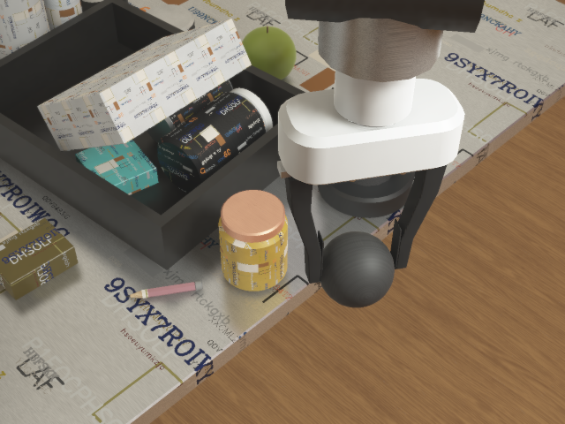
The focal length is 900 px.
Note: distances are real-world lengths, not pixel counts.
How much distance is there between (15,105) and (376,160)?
86.5 cm

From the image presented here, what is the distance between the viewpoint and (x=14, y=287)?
1.030 metres

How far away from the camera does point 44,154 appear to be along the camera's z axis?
1117 millimetres

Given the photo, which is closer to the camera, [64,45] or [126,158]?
[126,158]

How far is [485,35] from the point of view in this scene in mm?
1421

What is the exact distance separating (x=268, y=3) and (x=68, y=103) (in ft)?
1.721

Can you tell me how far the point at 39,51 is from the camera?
50.39 inches

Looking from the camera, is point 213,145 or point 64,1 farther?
point 64,1

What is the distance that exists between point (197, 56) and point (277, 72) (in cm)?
21.6

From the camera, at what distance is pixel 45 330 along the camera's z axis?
101.4cm

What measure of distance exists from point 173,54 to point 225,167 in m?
0.149

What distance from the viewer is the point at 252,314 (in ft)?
3.382

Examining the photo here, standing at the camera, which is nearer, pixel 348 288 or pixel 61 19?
pixel 348 288

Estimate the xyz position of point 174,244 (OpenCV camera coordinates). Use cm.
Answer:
(-12.8, 3.8, 106.3)

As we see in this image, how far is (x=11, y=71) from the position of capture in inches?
49.49

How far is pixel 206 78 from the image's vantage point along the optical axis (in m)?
1.110

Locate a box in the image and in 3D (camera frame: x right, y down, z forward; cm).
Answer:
[120, 166], at (-21.0, -5.9, 116.1)

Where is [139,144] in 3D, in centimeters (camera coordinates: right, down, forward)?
(-19.6, -9.3, 123.3)
